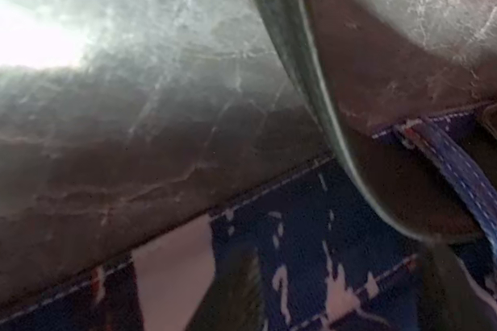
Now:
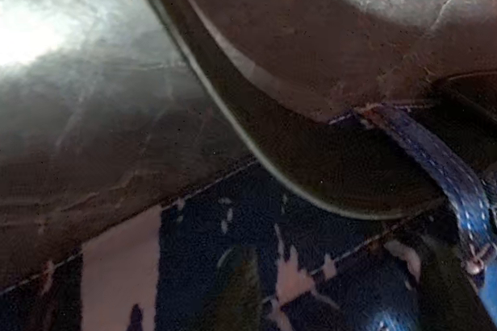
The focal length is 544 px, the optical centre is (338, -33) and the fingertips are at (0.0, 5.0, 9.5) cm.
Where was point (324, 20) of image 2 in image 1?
[385, 17]
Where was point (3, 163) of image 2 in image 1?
[78, 148]
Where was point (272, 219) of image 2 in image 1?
[319, 235]
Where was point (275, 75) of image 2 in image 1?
[333, 72]
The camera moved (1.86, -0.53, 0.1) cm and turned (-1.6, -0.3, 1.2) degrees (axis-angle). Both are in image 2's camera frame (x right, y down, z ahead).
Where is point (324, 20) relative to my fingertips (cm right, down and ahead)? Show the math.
In image 1: (385, 17)
Lens distortion: small
With the camera's turn undone = (385, 17) rotated by (1.6, 0.3, -1.2) degrees = (389, 1)
Shift in x = 389 - 324 = 65 px
Pixels from centre = 389 - 338 = 51 px
Depth = (focal length · move right - pixels from centre · move ahead) / shift = (544 · 1.86 - 51 · 0.1) / 65 = (1011.84 - 5.1) / 65 = 1006.74 / 65 = 15.5 cm
Right of the camera = (x - centre x) · depth / focal length = (324 - 338) · 15.5 / 544 = -0.4 cm
Down from the camera = (y - centre y) · depth / focal length = (20 - (-33)) · 15.5 / 544 = 1.5 cm
Offset = (right, down, depth) - fingertips = (-0.4, 1.5, 15.5) - (0.0, 5.0, 9.5) = (-0.4, -3.5, 6.0) cm
If I closed now, would that point be between the fingertips? no
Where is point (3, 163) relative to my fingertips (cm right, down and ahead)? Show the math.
In image 1: (78, 148)
Lens distortion: small
With the camera's turn undone = (78, 148) rotated by (1.6, 0.3, -1.2) degrees = (87, 136)
Shift in x = 87 - 3 = 84 px
Pixels from centre = 87 - 338 = -251 px
Depth = (focal length · move right - pixels from centre · move ahead) / shift = (544 · 1.86 - (-251) · 0.1) / 84 = (1011.84 - (-25.1)) / 84 = 1036.94 / 84 = 12.3 cm
Right of the camera ≈ -7.5 cm
Down from the camera ≈ 4.2 cm
Offset = (right, down, depth) - fingertips = (-7.5, 4.2, 12.3) - (0.0, 5.0, 9.5) = (-7.5, -0.8, 2.8) cm
If I closed now, would that point be between the fingertips? no
